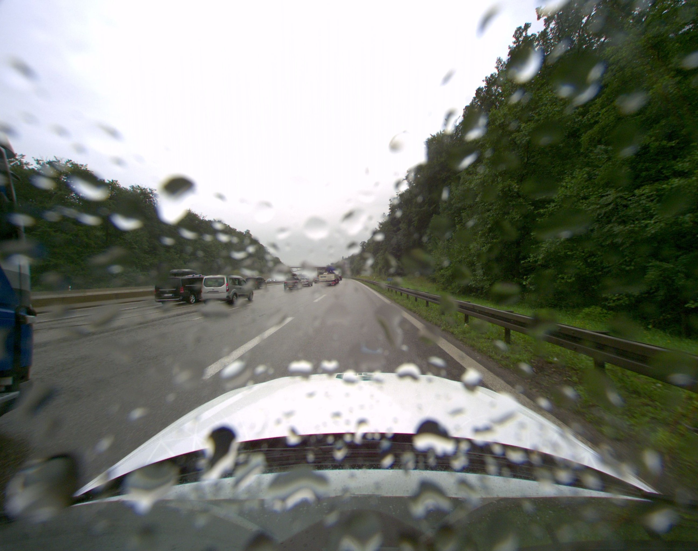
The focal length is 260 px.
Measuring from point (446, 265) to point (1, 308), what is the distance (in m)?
23.3

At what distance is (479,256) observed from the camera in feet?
48.3

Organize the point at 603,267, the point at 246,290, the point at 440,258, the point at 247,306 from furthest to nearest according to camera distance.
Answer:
the point at 440,258, the point at 246,290, the point at 247,306, the point at 603,267

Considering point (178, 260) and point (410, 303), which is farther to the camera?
point (178, 260)

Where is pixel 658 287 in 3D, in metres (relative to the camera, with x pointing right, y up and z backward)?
(7.69, -0.33, -6.60)

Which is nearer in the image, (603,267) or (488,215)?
(603,267)

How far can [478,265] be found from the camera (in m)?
17.8

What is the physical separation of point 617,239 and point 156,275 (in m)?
87.0

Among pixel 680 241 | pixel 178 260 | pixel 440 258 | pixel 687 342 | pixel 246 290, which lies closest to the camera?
pixel 687 342

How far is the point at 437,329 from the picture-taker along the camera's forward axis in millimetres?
7106

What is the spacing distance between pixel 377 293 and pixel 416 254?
124 feet

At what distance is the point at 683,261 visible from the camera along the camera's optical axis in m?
6.18

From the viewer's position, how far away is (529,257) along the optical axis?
35.9ft

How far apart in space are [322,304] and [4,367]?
11354 mm

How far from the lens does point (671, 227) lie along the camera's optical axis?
6.54m

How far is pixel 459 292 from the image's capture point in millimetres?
20950

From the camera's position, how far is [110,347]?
6.13m

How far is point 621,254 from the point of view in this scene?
8.19 m

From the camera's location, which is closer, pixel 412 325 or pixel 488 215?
pixel 412 325

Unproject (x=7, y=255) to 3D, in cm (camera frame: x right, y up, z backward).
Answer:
(-353, 18, -266)

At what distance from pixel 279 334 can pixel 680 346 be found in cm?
815

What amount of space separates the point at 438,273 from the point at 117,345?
23.7m

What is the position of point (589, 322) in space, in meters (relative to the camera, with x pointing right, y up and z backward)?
(7.11, -1.43, -7.88)
